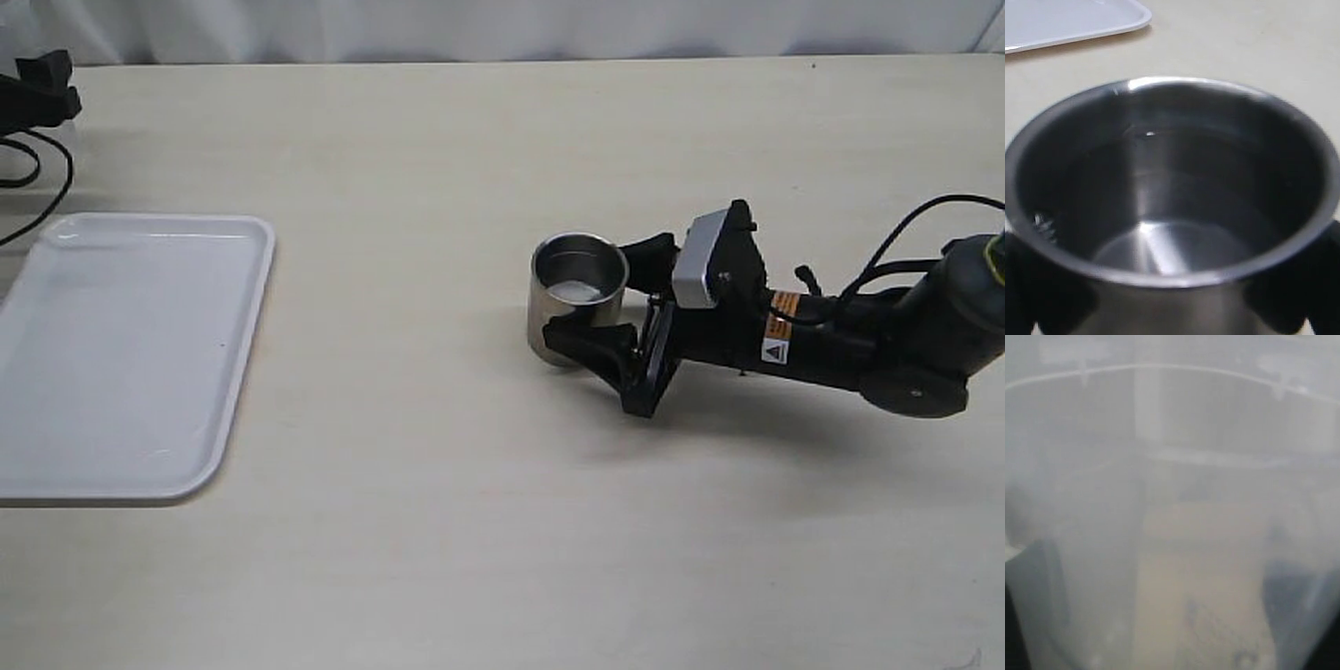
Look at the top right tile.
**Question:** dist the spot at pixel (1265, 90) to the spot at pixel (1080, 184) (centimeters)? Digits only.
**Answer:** 19.6

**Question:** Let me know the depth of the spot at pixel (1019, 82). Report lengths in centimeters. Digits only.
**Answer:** 29.6

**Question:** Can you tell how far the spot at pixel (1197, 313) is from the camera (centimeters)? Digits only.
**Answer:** 7.6

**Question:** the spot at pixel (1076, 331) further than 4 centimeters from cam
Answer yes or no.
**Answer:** Yes.

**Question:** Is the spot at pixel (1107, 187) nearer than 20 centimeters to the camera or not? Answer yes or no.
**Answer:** Yes.

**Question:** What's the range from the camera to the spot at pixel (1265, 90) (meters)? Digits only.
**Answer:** 0.296

